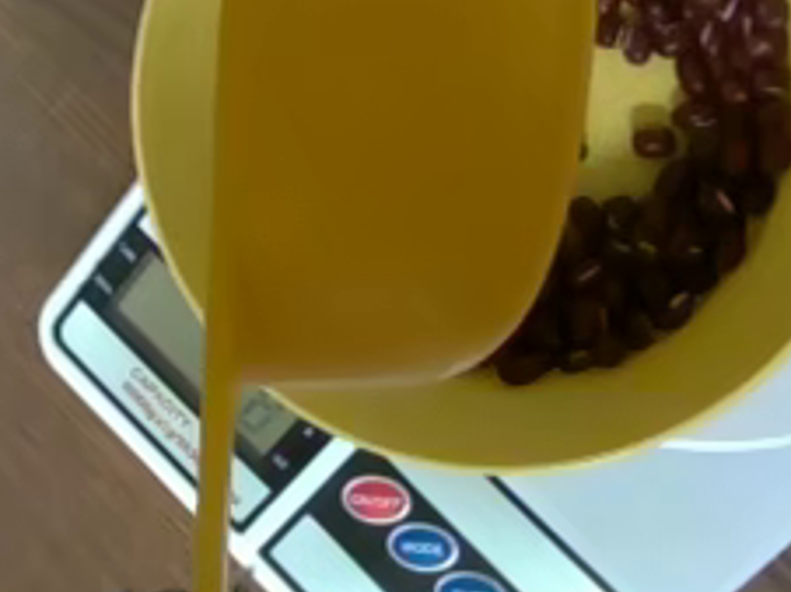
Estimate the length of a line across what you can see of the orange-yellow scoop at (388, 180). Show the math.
True span ≈ 3.0 cm
Edge pixels: (215, 166), (567, 195)
Apparent span = √((567 − 215)² + (195 − 166)²) = 353 px
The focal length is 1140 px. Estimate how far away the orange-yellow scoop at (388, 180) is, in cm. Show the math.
Depth = focal length × true span / apparent span = 1140 × 3.0 / 353 = 9.7 cm
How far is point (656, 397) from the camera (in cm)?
18.2
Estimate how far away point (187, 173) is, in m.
0.206
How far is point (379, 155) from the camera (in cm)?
9.3
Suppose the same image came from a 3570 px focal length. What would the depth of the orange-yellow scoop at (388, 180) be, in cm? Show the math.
Depth = focal length × true span / apparent span = 3570 × 3.0 / 353 = 30.3 cm
